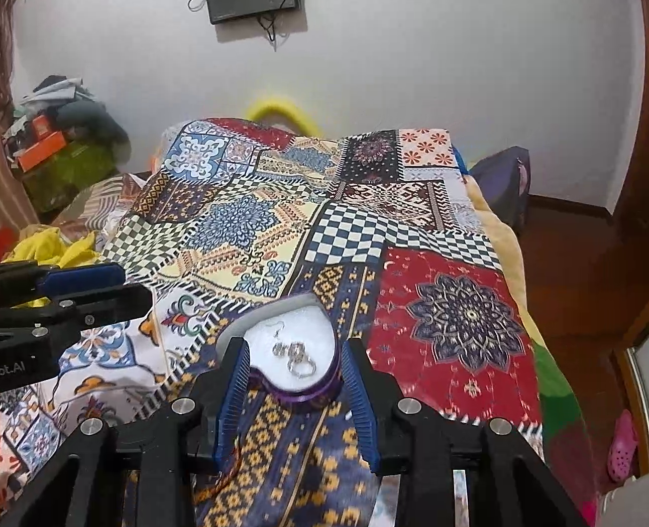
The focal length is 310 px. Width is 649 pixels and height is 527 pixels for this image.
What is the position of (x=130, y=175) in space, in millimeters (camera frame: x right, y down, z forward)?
(-698, -329, 941)

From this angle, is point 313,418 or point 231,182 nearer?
point 313,418

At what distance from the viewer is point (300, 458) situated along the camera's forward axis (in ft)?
0.590

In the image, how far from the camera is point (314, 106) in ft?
4.306

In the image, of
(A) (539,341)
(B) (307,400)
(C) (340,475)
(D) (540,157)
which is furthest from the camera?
(D) (540,157)

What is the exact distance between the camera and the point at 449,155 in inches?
25.63

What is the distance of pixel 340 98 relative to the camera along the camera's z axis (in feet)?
4.183

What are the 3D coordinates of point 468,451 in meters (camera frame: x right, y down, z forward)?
(0.039, 0.048, 0.064)

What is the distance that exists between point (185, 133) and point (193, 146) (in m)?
0.056

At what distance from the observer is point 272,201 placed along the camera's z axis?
1.423 ft

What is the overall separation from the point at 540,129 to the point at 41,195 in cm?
266.8

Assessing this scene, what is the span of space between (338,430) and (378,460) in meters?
0.147

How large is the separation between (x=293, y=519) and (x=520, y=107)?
1.683 metres

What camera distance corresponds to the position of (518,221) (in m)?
1.232

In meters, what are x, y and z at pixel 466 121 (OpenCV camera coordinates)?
(0.692, -0.672, 1.258)

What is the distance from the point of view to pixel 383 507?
144 millimetres

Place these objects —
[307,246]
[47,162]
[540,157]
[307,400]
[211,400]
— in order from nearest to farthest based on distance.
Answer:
1. [211,400]
2. [307,400]
3. [307,246]
4. [47,162]
5. [540,157]

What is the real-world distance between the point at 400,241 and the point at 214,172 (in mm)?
439

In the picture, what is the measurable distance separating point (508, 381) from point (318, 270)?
0.731 feet

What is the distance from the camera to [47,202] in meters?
1.174

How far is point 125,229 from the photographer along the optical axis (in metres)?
0.502

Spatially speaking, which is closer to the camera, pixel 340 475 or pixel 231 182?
pixel 340 475
